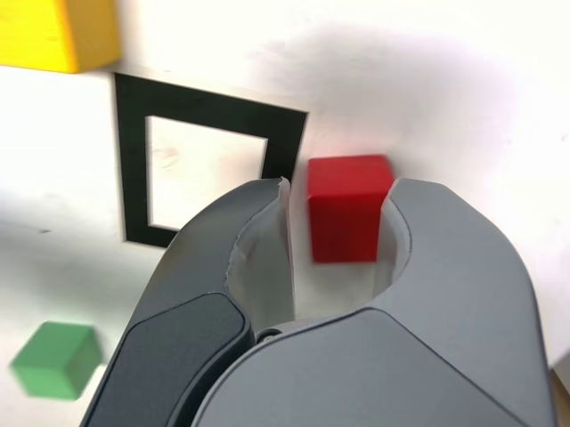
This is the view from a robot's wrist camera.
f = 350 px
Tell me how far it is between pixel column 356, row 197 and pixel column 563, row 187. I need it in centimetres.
The vector from pixel column 356, row 197 to pixel column 563, row 187 has a length of 12.8 cm.
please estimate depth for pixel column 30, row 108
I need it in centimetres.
Pixel column 30, row 108 appears at a camera distance of 17.8 cm.
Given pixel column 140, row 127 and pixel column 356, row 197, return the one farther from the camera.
Between pixel column 140, row 127 and pixel column 356, row 197, the object deeper in the scene is pixel column 140, row 127.
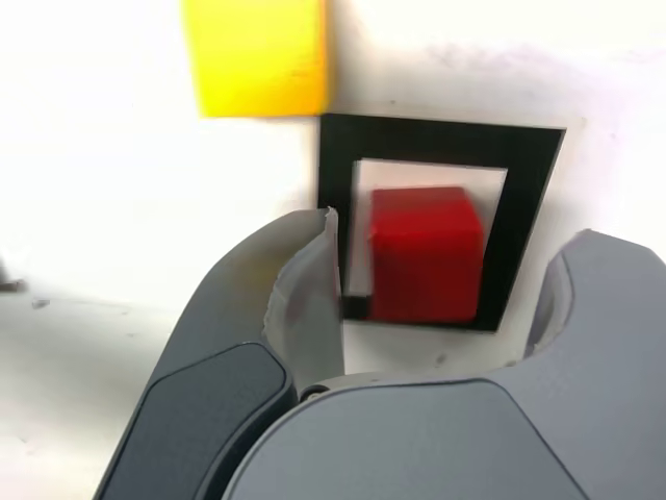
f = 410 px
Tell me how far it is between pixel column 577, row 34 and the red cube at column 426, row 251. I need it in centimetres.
The vector from pixel column 577, row 34 to the red cube at column 426, row 251 has a length of 9.3 cm.
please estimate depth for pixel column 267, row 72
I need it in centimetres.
Pixel column 267, row 72 appears at a camera distance of 11.9 cm.
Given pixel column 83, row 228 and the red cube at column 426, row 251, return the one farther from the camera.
Between pixel column 83, row 228 and the red cube at column 426, row 251, the object deeper in the scene is pixel column 83, row 228.
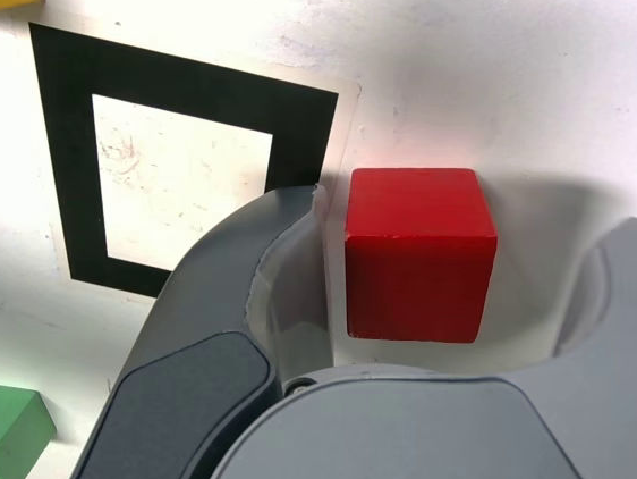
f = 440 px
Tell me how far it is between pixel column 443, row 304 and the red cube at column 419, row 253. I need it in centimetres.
The vector from pixel column 443, row 304 to the red cube at column 419, row 253 has a length of 1.7 cm.
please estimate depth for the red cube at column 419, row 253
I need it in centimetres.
The red cube at column 419, row 253 appears at a camera distance of 11.1 cm.
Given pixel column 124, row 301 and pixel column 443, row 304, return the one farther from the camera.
Between pixel column 124, row 301 and pixel column 443, row 304, the object deeper in the scene is pixel column 124, row 301.
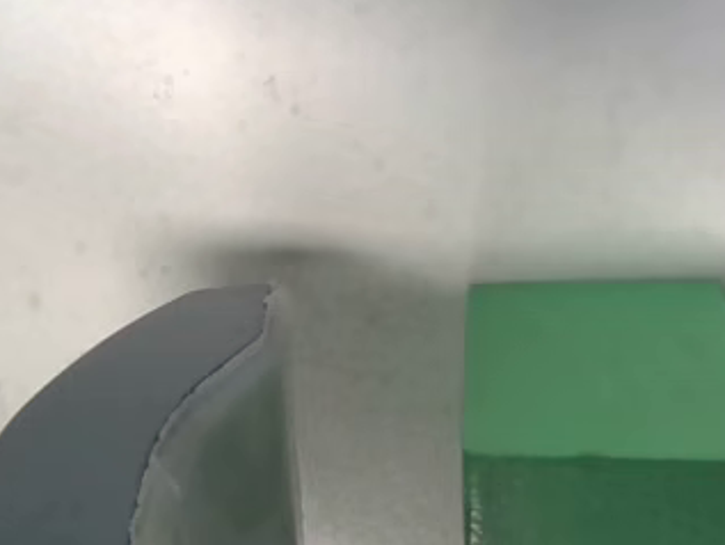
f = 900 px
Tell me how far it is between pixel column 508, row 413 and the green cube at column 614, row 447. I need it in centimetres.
The vector from pixel column 508, row 413 to the green cube at column 614, row 447 has a length of 1.5 cm.
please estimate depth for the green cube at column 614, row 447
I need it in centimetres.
The green cube at column 614, row 447 appears at a camera distance of 12.2 cm.
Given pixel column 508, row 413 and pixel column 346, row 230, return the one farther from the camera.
Between pixel column 508, row 413 and pixel column 346, row 230, the object deeper in the scene is pixel column 346, row 230.
